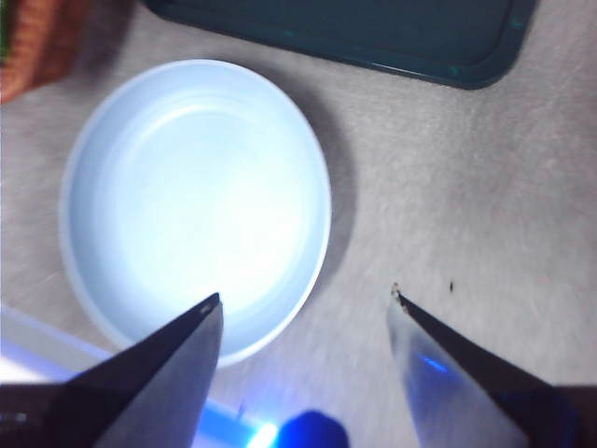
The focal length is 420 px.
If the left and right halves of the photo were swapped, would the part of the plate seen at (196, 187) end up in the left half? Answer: No
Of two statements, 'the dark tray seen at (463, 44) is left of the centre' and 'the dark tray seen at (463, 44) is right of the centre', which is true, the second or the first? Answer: The second
